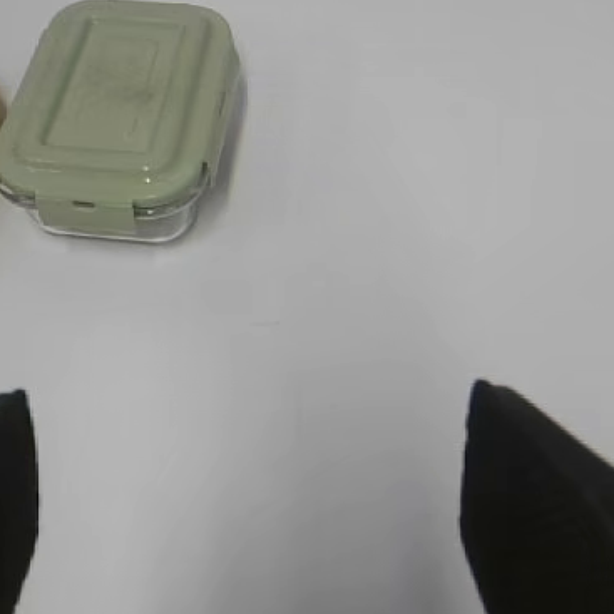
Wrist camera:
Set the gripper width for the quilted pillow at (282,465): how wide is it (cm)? not in this picture
